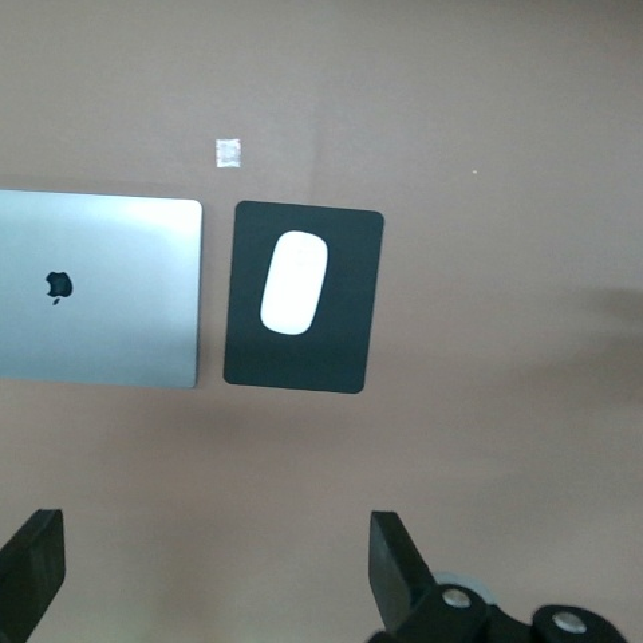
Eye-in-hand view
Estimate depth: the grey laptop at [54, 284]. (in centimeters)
It's about 57.5 cm away.
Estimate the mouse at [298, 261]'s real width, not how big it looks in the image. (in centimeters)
6.1 cm or so.
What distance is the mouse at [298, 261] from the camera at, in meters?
That's 0.576 m.
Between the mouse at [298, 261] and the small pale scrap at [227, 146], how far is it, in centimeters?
Approximately 14.5 cm.
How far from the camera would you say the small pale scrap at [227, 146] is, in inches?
Its depth is about 21.8 in.
